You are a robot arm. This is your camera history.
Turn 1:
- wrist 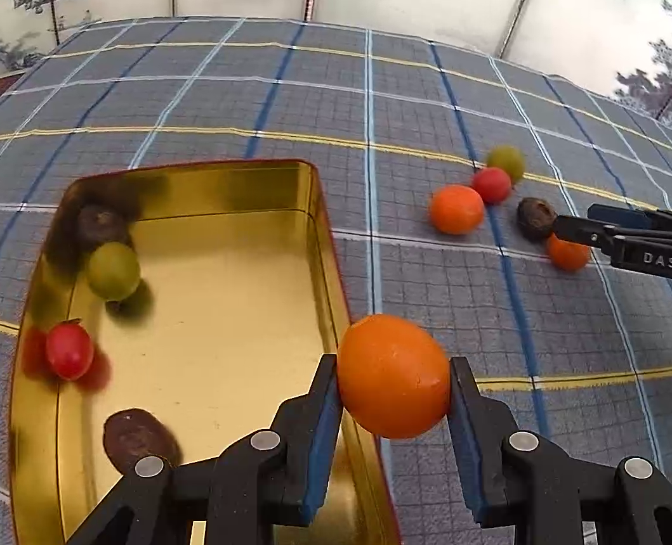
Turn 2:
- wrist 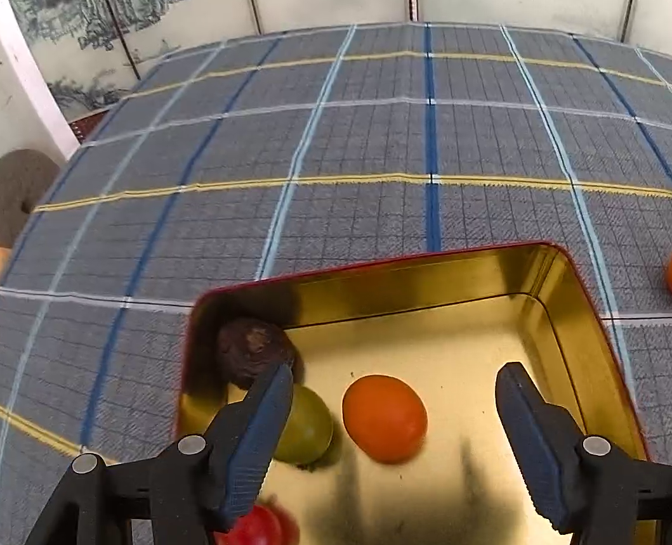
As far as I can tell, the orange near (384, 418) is 149 millimeters from the camera.
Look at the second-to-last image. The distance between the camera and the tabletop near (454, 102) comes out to 424 millimeters.
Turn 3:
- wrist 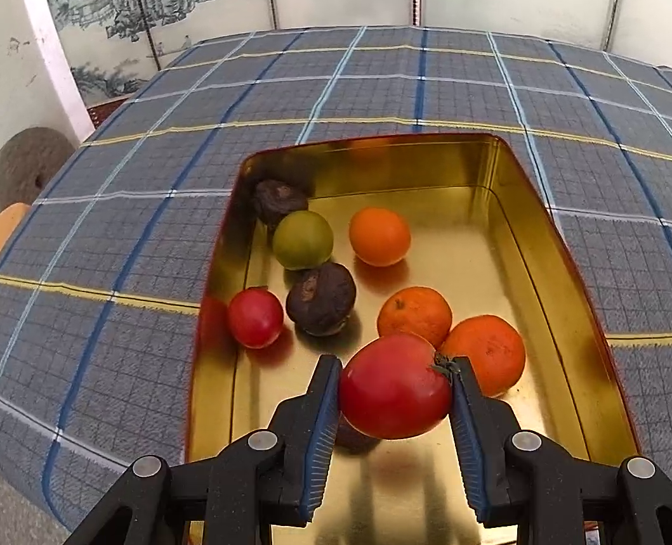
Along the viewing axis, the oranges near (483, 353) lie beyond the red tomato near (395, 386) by 55 millimeters.
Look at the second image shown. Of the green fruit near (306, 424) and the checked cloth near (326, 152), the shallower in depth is the green fruit.
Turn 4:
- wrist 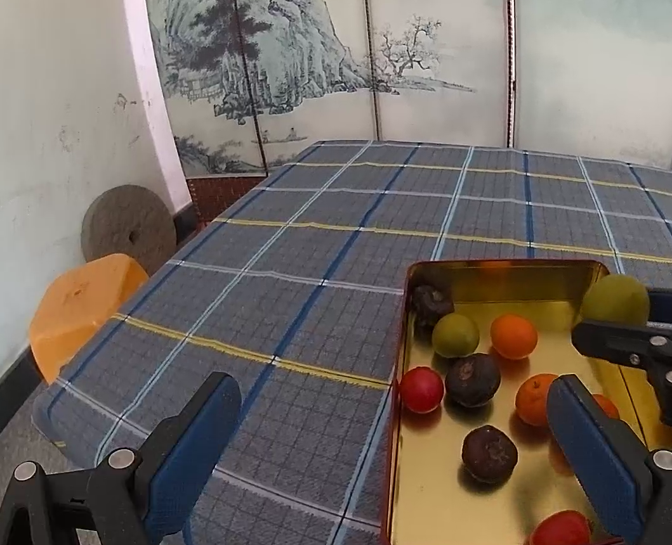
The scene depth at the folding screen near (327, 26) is 1117 millimeters.
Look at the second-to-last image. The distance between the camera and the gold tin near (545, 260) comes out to 191 millimeters.
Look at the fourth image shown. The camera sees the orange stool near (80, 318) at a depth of 706 millimeters.
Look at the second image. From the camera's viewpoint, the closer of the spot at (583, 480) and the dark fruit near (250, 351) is the spot at (583, 480).
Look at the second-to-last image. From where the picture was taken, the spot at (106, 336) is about 235 millimeters away.
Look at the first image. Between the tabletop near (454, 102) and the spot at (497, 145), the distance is 89 millimeters.
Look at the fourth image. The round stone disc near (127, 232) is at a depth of 1496 millimeters.
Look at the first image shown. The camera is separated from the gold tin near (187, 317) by 227 millimeters.
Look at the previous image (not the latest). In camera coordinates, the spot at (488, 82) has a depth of 393 millimeters.
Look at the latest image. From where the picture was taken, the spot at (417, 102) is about 1098 millimeters away.
